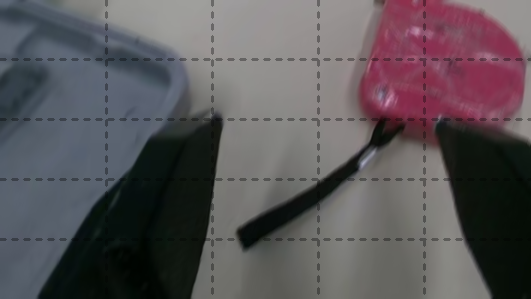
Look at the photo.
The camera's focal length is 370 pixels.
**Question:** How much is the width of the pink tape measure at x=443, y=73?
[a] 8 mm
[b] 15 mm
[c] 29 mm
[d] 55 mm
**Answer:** d

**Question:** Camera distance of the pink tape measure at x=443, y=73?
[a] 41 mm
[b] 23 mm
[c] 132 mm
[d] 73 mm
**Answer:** c

